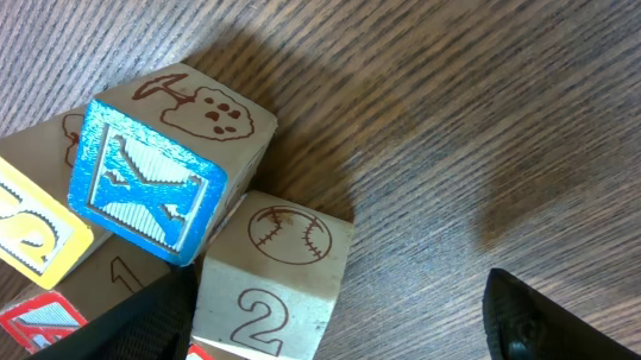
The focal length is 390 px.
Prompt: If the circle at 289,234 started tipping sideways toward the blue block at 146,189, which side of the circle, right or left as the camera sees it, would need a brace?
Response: Left.

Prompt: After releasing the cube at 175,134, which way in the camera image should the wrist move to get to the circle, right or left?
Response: Right.

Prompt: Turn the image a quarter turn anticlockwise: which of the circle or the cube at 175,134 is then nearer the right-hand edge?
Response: The circle.

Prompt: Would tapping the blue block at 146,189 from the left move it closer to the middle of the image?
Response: Yes.

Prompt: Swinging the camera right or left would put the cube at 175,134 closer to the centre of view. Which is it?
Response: Left.

